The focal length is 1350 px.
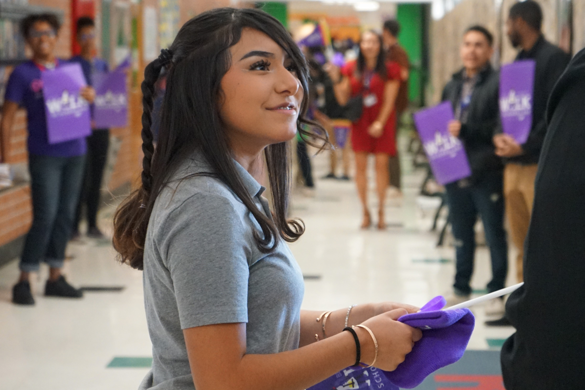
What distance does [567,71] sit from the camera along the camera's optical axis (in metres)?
1.89

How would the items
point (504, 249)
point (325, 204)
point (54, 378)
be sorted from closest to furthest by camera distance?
point (54, 378) < point (504, 249) < point (325, 204)

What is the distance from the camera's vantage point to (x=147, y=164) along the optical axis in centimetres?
259

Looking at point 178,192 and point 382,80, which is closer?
point 178,192

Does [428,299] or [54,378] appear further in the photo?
[428,299]

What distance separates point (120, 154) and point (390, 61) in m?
3.92

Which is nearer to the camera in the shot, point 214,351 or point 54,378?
point 214,351

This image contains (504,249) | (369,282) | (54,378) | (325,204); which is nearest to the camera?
(54,378)

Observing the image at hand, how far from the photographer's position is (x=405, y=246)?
40.0 ft

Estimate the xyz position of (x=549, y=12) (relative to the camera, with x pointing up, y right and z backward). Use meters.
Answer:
(1.42, 1.99, -10.46)

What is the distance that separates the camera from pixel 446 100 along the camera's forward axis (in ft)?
28.7

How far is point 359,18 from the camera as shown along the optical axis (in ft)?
157

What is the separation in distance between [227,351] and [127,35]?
1510 centimetres

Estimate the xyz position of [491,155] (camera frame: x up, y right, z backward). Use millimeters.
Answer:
(230, 1167, -7922)

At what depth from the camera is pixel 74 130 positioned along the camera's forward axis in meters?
8.87

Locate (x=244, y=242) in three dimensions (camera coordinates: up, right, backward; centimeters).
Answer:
(-8, -8, -223)

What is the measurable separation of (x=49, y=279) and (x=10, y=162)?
2.22m

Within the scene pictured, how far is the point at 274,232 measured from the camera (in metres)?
2.39

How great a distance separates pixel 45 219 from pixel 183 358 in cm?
636

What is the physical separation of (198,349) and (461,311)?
57 cm

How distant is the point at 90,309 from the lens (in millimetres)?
8578

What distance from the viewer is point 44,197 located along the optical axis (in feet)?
28.2

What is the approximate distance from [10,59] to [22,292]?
7.63ft
